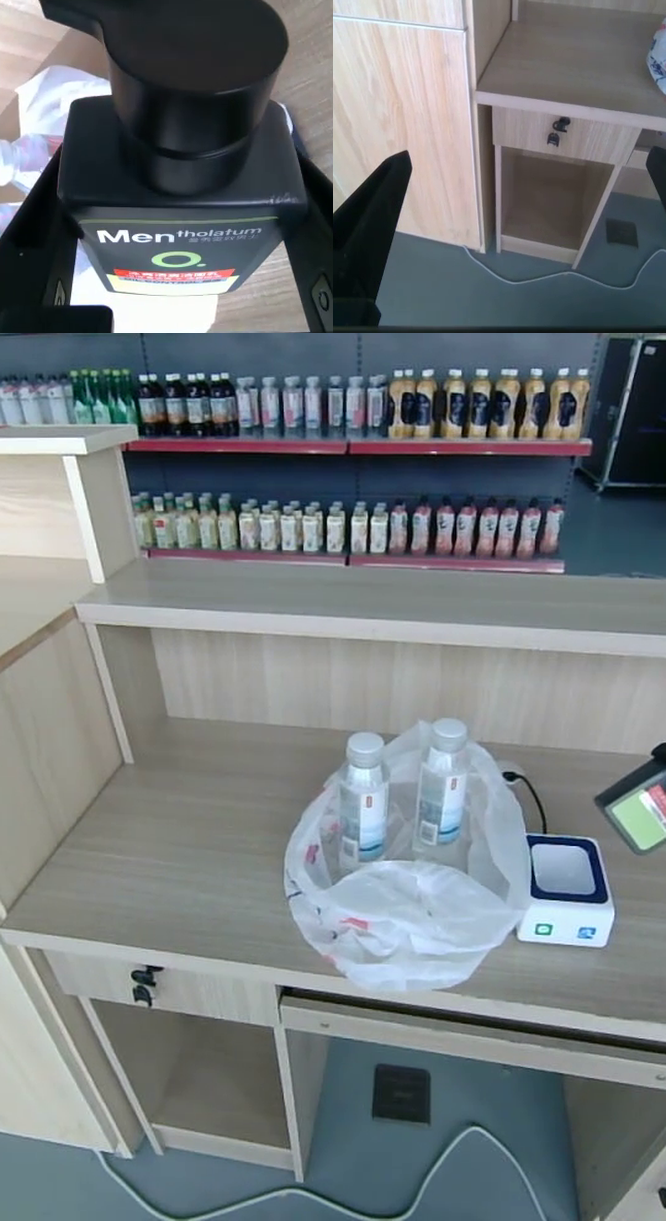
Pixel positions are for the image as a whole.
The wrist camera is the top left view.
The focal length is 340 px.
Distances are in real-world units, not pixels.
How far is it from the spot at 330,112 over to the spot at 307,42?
roughly 6.1 centimetres

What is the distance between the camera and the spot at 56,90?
Maybe 30.0 centimetres.

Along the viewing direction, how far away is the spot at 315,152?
The spot at 315,152 sits about 27.3 centimetres away.

